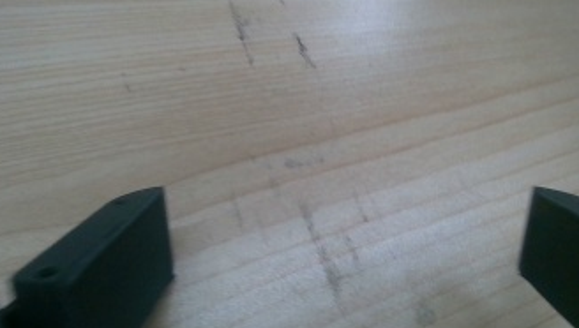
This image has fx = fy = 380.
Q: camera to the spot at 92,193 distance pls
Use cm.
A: ~11 centimeters
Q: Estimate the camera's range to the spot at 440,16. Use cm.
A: ~17 centimeters
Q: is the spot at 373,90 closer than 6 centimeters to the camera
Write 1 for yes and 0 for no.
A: 0
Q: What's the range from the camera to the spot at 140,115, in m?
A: ~0.12 meters
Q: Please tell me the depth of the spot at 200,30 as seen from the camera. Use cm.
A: ~15 centimeters
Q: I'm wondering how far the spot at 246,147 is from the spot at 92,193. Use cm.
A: ~5 centimeters
